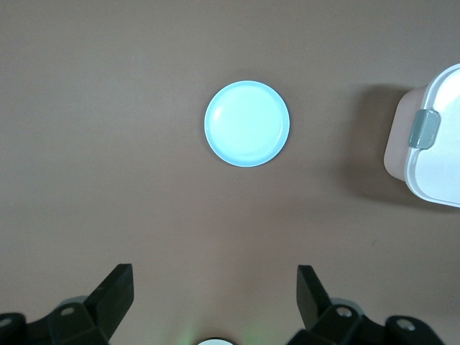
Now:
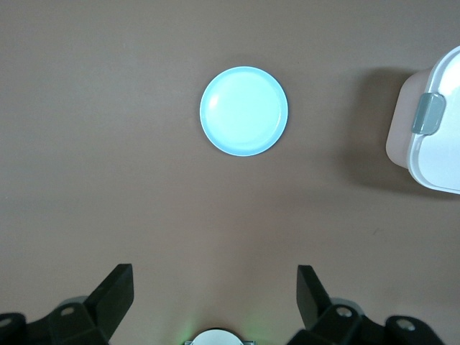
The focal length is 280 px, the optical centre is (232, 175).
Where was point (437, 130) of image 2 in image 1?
[432, 145]
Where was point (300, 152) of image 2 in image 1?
[300, 163]
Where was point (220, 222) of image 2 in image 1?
[221, 231]
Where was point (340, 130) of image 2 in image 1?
[339, 143]
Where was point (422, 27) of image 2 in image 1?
[418, 47]
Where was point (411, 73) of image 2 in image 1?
[407, 90]
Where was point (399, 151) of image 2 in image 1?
[397, 164]
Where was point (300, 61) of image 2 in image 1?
[302, 76]
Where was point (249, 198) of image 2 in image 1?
[250, 207]
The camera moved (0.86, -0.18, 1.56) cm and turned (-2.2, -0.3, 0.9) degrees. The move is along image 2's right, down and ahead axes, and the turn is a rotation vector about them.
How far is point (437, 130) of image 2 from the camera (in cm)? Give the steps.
Same point in image 1: (432, 145)
Lens distortion: small
Without the rotation = (432, 145) rotated by (2.2, 0.3, -0.9) degrees = (435, 131)
Parallax in x = 435 − 437 = -2 px, too small to triangulate
Depth ≈ 44.9 cm
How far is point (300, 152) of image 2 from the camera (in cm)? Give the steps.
Same point in image 1: (300, 163)
Lens distortion: small
Without the rotation = (300, 163) rotated by (2.2, 0.3, -0.9) degrees = (301, 151)
Parallax in x = 301 − 300 = 1 px, too small to triangulate
Depth ≈ 61.9 cm
